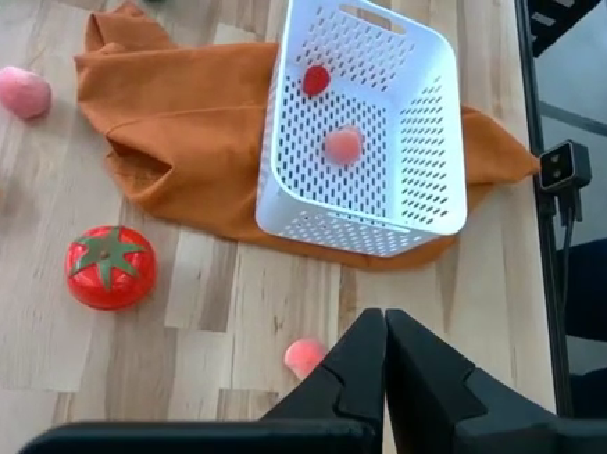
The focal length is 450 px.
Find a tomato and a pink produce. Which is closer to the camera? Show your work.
Tomato: at (111, 256), depth ≈ 27.5 cm
Pink produce: at (21, 89), depth ≈ 30.4 cm
Compare the depths: 27.5 < 30.4
Answer: tomato
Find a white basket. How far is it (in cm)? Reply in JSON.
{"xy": [395, 68], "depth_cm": 42.1}
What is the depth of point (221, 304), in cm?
34.1
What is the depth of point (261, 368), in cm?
34.0
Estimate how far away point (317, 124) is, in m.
0.409
